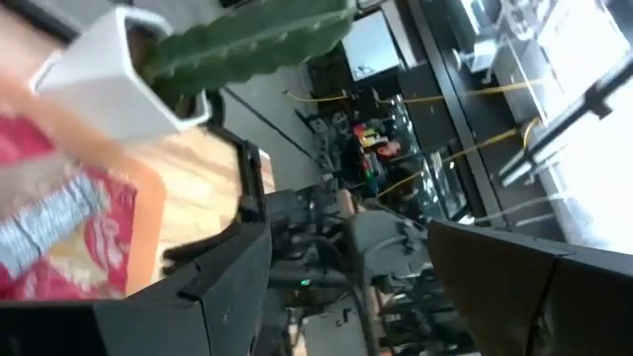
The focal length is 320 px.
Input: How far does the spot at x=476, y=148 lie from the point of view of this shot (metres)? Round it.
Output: I'd estimate 3.92 metres.
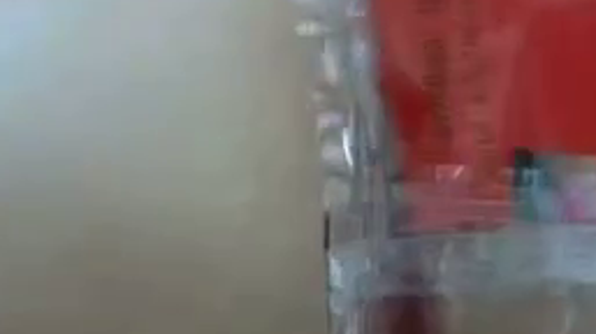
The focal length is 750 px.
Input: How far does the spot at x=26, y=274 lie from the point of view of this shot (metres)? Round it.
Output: I'd estimate 0.11 metres.
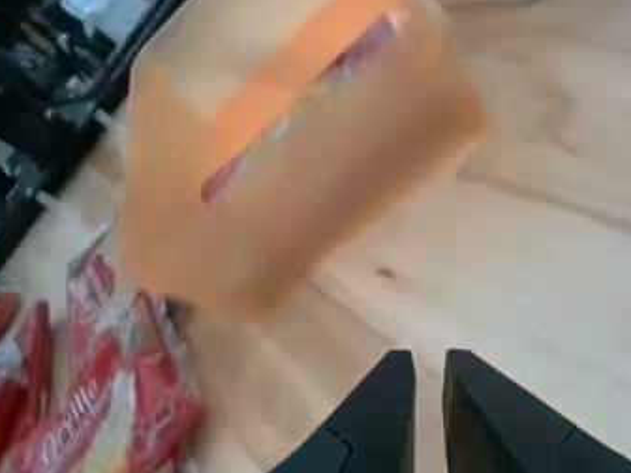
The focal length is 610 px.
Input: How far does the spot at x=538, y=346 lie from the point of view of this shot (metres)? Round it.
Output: I'd estimate 0.20 metres.
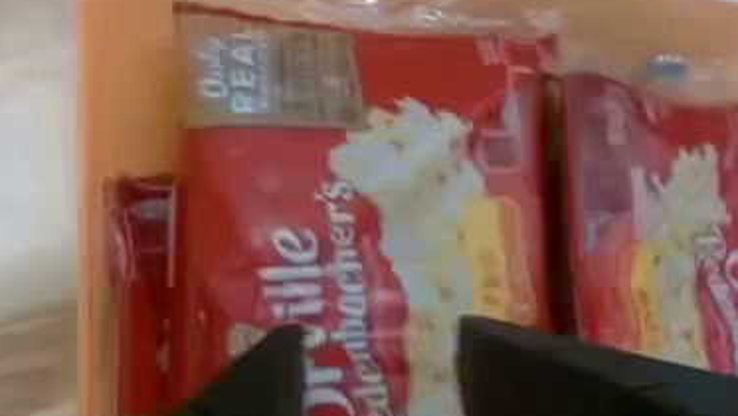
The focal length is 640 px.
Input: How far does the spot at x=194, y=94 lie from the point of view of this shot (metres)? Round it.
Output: I'd estimate 0.15 metres.
